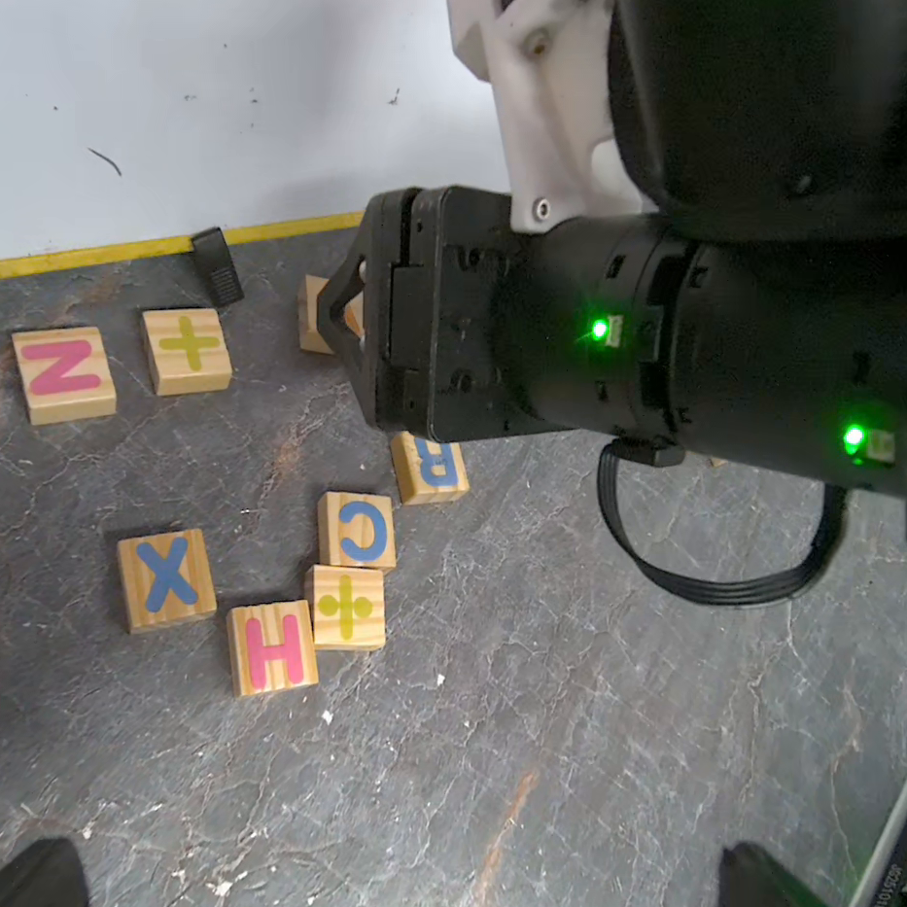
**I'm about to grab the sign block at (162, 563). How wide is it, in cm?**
2.9 centimeters

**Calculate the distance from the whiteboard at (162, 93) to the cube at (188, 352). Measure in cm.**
8.5 centimeters

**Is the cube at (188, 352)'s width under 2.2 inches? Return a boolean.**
True

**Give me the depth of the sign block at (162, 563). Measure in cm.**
23.2 centimeters

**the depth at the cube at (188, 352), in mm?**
263 millimeters

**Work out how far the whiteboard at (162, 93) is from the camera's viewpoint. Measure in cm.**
23.4 centimeters

